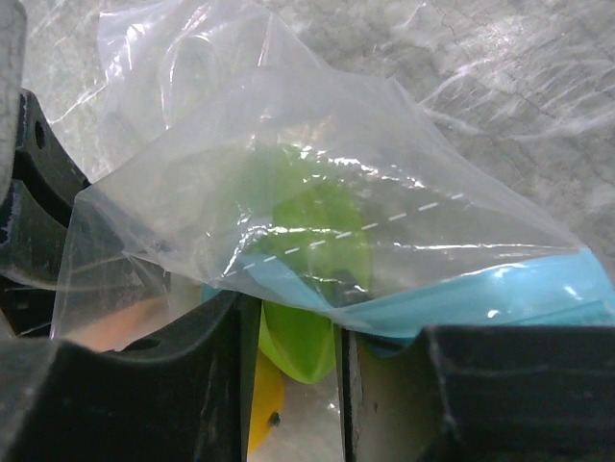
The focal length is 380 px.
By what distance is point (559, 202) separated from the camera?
0.442 ft

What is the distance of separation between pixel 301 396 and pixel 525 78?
0.560 ft

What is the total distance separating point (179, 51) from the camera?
0.765ft

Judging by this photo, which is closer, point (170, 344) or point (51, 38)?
point (170, 344)

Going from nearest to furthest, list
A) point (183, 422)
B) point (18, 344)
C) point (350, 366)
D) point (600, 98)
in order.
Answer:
point (18, 344) < point (183, 422) < point (350, 366) < point (600, 98)

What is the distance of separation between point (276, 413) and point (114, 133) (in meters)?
0.22

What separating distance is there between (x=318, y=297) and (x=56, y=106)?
1.129ft

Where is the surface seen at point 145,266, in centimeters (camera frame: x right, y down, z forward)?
(-6.7, 1.5, 14.9)

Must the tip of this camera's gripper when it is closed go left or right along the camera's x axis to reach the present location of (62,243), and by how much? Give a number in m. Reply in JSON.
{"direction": "left", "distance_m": 0.073}

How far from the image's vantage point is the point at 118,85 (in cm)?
27.4

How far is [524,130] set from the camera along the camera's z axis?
14.2 cm

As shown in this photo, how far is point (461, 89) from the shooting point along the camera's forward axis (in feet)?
0.51

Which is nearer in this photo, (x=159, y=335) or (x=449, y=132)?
(x=159, y=335)

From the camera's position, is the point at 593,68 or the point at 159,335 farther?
the point at 593,68

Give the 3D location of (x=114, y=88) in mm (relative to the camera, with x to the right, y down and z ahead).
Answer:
(-148, -104, 277)

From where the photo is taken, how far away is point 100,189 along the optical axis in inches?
5.21

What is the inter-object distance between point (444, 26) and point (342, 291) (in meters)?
0.13

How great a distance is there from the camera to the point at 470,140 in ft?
0.50

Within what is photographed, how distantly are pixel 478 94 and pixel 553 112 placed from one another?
0.092 feet

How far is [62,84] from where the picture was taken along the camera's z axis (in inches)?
12.75

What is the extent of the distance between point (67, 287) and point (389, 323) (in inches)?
3.73

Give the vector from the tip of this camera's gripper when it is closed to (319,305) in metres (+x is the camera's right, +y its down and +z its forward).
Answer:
(0.004, 0.004, -0.046)

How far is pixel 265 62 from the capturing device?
0.663ft

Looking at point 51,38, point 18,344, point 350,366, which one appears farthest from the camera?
point 51,38

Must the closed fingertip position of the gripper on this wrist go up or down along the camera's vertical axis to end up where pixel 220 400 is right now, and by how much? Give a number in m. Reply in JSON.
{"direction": "down", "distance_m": 0.021}

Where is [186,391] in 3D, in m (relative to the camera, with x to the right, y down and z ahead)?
(-0.021, 0.027, 0.061)

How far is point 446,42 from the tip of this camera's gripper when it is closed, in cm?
11.2
